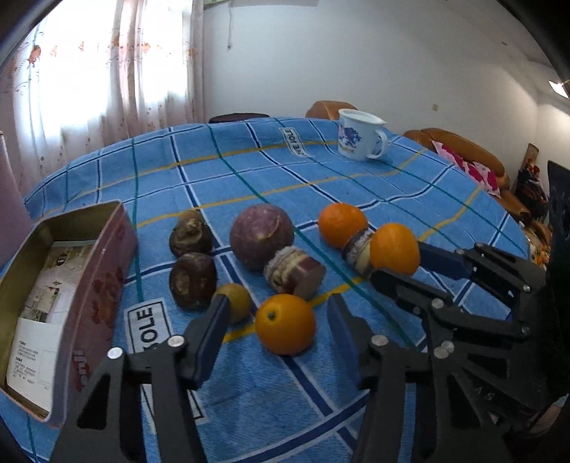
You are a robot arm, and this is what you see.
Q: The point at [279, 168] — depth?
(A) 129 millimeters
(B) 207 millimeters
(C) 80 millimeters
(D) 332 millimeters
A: D
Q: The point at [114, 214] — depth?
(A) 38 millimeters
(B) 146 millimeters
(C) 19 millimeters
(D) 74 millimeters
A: B
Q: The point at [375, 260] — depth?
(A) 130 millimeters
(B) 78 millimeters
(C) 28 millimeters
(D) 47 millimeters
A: A
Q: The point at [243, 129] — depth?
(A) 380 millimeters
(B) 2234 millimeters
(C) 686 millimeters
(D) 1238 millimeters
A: A
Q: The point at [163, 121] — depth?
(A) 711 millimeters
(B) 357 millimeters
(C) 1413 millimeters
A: C
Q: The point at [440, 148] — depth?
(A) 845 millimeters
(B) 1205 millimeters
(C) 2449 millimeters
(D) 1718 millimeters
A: D
